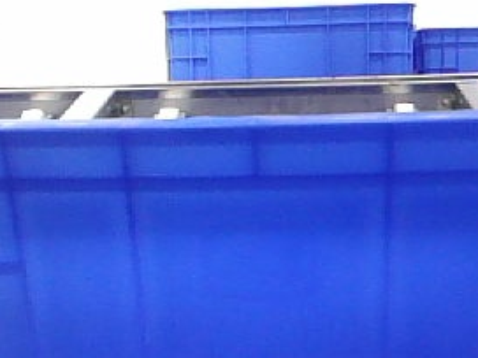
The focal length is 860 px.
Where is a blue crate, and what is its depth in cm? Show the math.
Pixel: (362, 37)
Edges: (168, 45), (410, 38)
Span in the image = sqrt((410 - 168)^2 + (45 - 38)^2) = 242 px
Actual span ≈ 42.2 cm
Depth = focal length * actual span / span in the image = 860 * 42.2 / 242 = 150.0 cm
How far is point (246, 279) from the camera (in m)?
0.48
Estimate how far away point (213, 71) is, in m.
1.52
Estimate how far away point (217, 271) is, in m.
0.48
